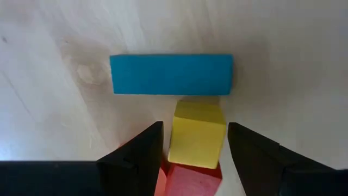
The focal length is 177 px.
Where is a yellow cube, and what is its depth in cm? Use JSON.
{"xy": [197, 134], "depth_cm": 10.3}
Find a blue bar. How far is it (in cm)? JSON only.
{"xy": [171, 74], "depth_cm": 11.3}
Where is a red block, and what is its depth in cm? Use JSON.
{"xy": [190, 178], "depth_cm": 11.2}
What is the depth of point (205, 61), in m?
0.109
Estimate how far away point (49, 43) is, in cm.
12.2
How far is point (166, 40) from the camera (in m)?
0.116
